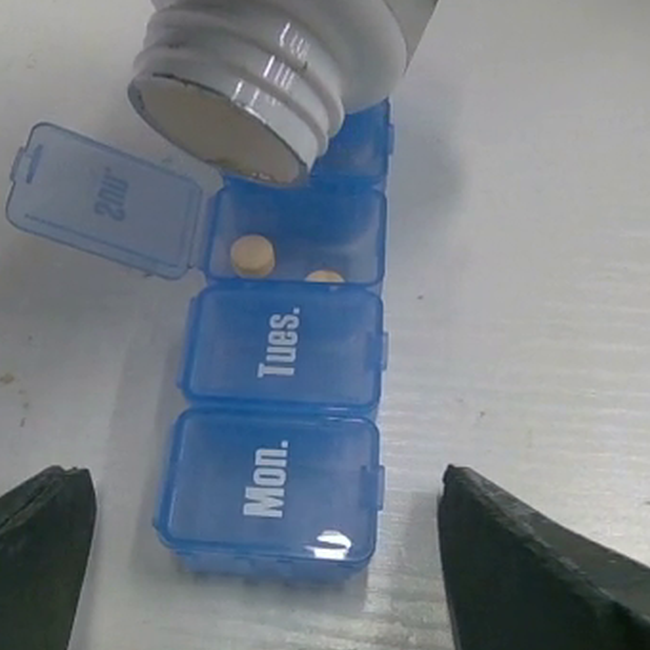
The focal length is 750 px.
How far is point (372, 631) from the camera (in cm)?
14.2
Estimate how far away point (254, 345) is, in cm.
14.8
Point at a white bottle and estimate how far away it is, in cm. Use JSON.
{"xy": [281, 31], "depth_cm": 11.7}
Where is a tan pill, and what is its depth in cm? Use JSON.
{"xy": [254, 260], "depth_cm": 17.3}
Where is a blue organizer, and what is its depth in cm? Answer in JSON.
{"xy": [271, 492], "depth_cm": 13.2}
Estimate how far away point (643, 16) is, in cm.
21.5
